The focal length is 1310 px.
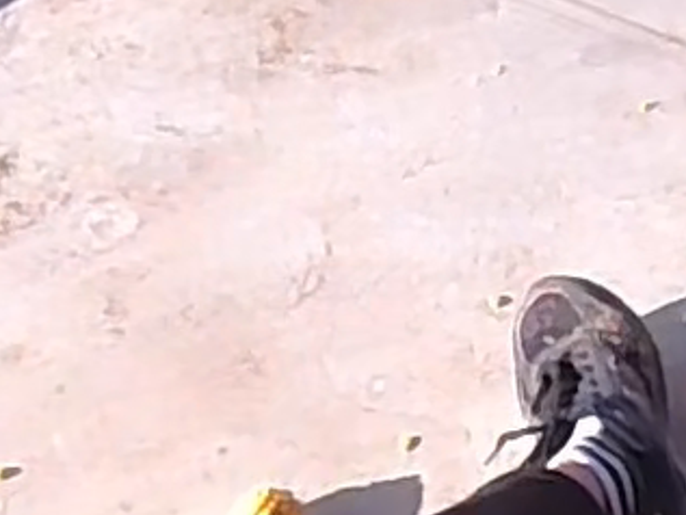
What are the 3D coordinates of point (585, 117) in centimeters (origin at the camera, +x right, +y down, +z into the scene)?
(22.7, -13.0, 120.7)

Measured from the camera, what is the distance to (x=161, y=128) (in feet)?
4.14

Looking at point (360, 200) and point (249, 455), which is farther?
point (360, 200)

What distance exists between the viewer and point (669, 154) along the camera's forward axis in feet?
3.79

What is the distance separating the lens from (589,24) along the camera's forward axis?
1313 mm

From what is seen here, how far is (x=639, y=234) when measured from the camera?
1100 mm

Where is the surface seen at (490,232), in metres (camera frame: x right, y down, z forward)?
(0.127, -0.021, 1.123)

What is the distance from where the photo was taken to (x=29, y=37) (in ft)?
4.56

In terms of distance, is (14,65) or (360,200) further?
(14,65)

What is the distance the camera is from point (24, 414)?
1.05 metres

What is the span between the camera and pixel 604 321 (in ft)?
2.97

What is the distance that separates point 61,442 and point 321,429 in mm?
195

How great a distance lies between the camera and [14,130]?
128.4 centimetres

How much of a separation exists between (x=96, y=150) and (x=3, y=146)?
8.9 centimetres

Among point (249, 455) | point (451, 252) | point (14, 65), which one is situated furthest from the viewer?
point (14, 65)

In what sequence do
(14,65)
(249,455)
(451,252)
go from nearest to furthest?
(249,455), (451,252), (14,65)

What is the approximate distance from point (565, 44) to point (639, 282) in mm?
326

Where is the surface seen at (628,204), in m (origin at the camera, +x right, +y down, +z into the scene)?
(0.248, -0.045, 1.119)

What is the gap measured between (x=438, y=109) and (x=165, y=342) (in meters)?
0.35

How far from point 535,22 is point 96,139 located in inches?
17.68

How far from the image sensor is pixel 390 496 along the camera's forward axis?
0.96 metres

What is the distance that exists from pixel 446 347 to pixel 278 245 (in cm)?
18.8

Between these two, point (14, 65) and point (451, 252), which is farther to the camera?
point (14, 65)
